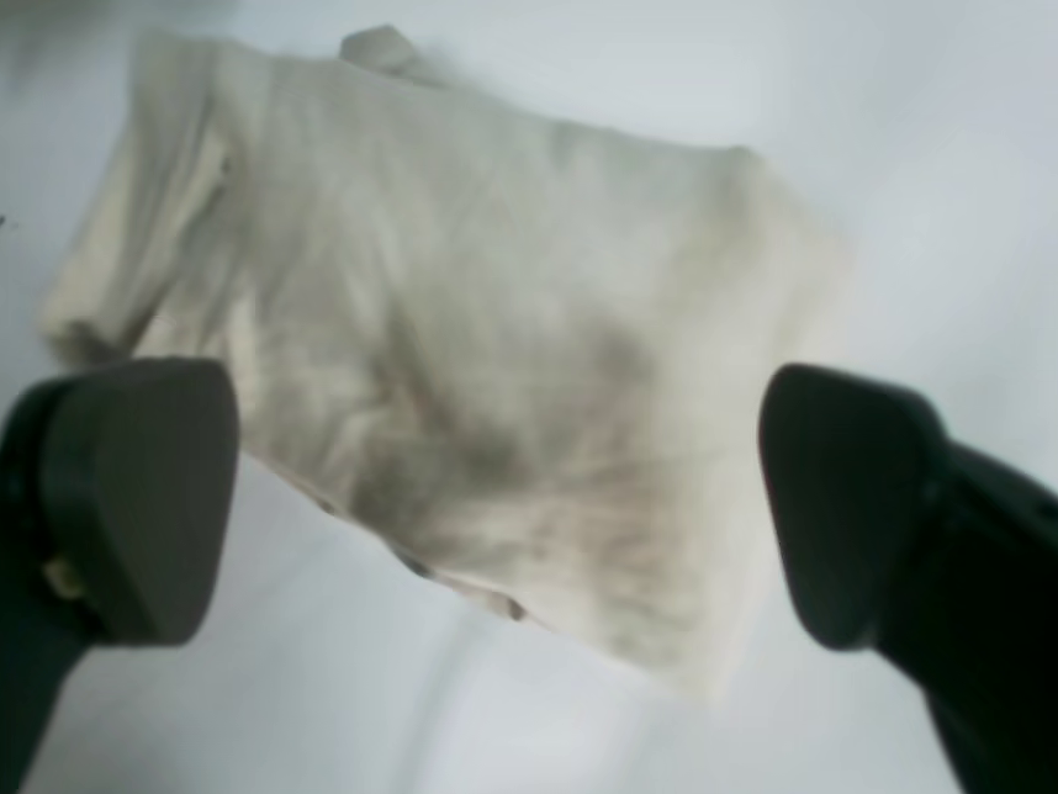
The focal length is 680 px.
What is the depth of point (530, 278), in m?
0.27
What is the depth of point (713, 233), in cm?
25.8
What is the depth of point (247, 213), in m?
0.30
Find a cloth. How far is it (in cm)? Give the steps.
Position in the image: (500, 294)
Edge pixels: (380, 535), (531, 114)
Apparent span = sqrt((531 - 380)**2 + (535 - 114)**2) = 447 px
True span ~ 18.7 cm
Distance from the camera = focal length * true span / apparent span = 680 * 18.7 / 447 = 28.4 cm
